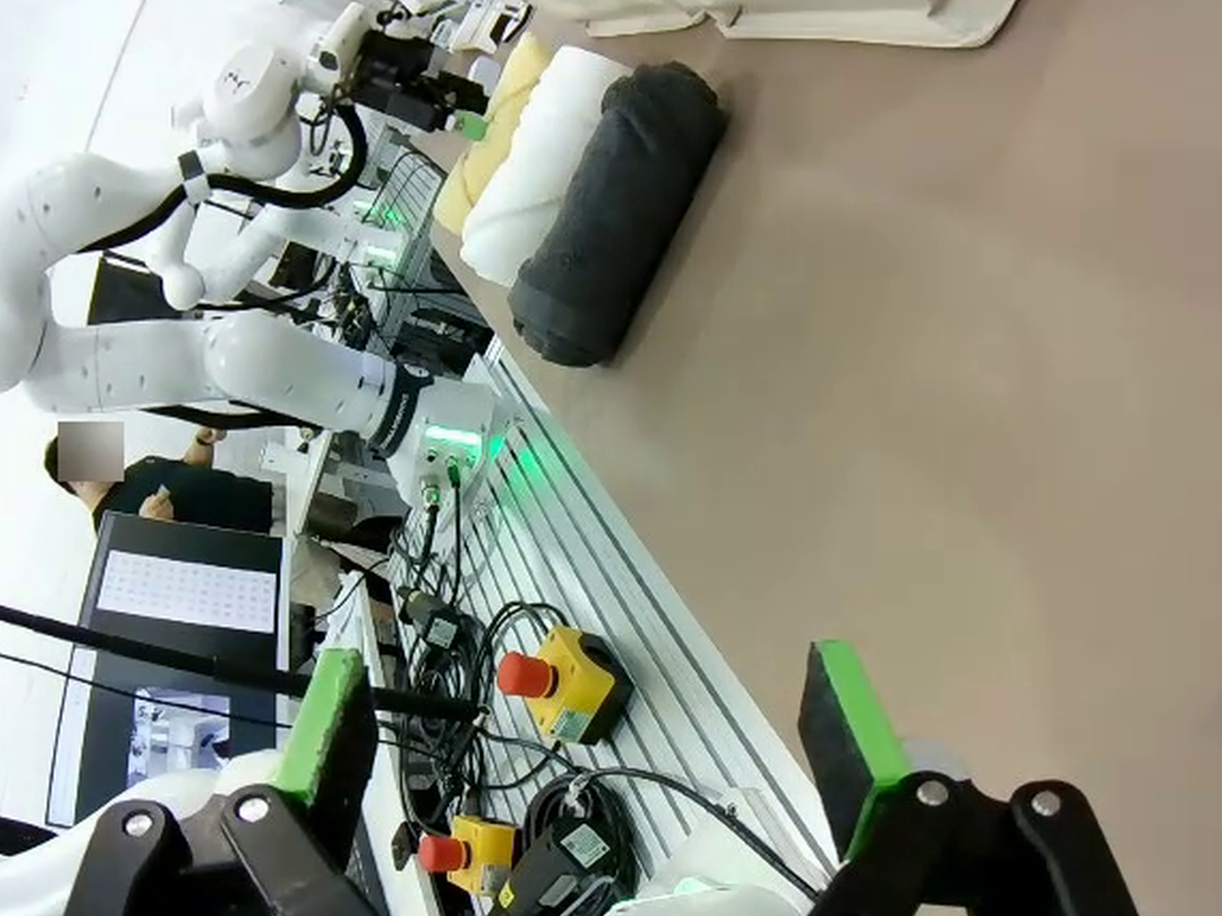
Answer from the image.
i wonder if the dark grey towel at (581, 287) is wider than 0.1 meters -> no
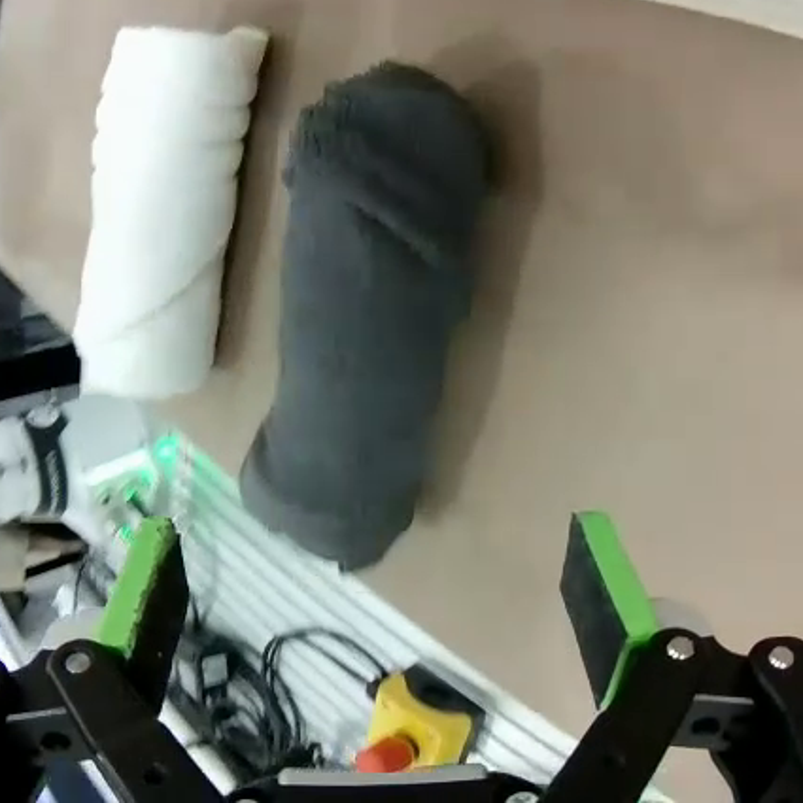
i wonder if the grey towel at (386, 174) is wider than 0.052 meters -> yes
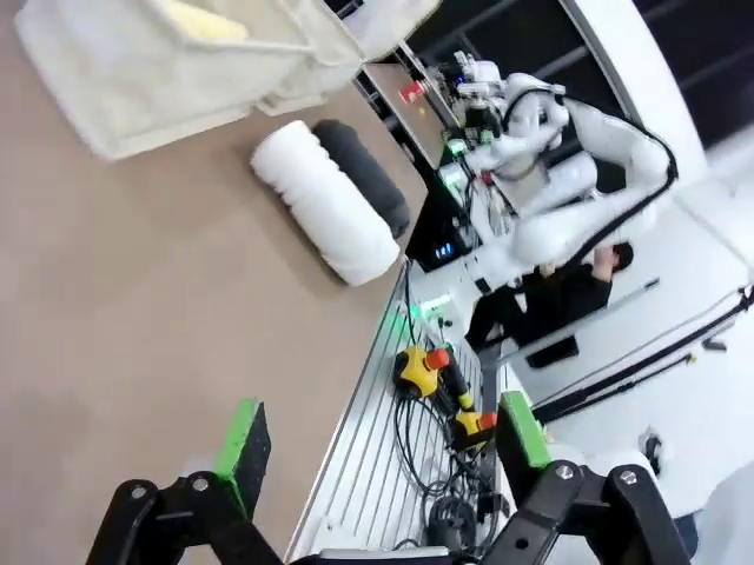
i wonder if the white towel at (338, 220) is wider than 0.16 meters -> no
